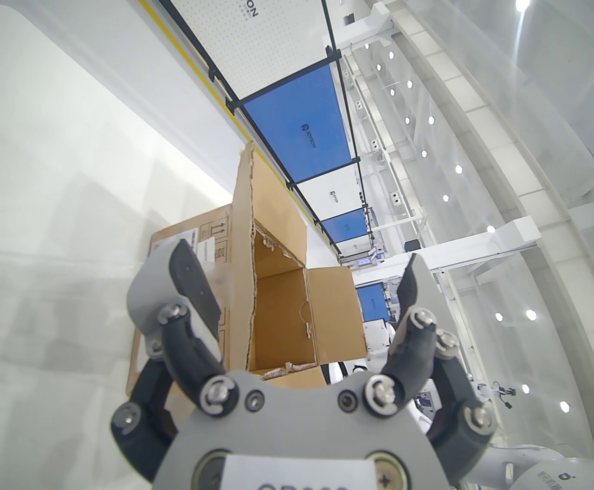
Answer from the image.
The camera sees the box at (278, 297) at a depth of fifty-six centimetres.
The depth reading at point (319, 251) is four hundred eleven centimetres.
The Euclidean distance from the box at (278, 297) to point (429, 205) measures six hundred ninety-nine centimetres.
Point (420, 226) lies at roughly six hundred forty-one centimetres from the camera.
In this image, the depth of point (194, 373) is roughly seven centimetres.
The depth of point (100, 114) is thirty-two centimetres.
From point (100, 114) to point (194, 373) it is forty-four centimetres.
